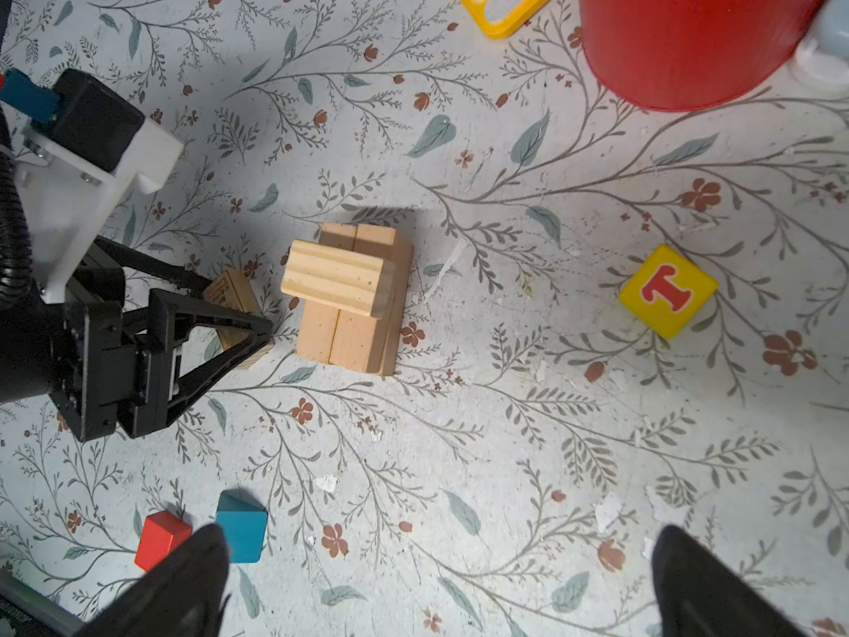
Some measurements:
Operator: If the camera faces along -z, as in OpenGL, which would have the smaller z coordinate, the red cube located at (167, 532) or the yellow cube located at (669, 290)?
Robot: The red cube.
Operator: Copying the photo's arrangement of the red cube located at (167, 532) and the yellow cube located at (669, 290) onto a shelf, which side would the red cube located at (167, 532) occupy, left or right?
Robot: Left.
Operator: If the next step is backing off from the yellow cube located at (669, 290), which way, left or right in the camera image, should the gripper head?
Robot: Left.
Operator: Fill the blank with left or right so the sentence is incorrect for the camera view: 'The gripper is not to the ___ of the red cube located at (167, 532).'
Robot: Right.
